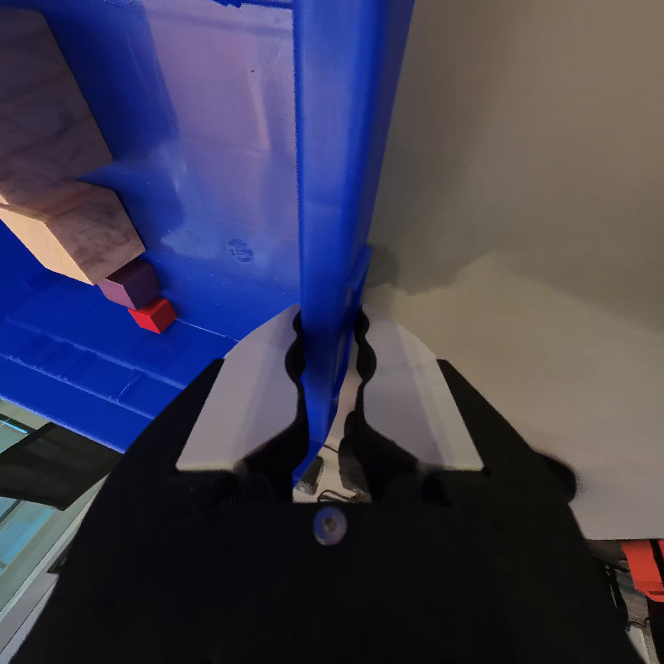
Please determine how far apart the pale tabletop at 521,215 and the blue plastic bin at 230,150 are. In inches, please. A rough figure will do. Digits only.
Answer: 5
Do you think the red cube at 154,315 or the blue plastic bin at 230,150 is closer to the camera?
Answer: blue plastic bin
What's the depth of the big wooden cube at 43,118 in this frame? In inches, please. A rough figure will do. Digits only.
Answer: 4
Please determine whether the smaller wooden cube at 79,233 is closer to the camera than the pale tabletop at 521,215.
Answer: Nope.
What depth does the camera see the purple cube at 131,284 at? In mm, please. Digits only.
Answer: 181
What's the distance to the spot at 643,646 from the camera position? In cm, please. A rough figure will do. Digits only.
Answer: 254
